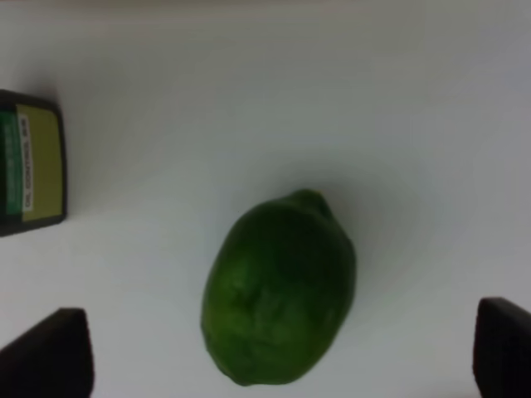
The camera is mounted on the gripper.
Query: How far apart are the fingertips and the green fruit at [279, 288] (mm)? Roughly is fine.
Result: Distance is 80 millimeters.
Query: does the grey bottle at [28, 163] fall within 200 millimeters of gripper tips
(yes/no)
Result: Yes
